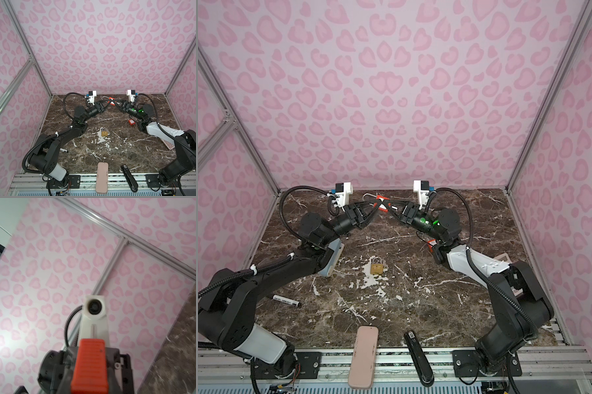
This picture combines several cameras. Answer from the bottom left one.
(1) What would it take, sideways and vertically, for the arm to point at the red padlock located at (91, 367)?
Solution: 0.2 cm right and 1.7 cm up to line up with the red padlock located at (91, 367).
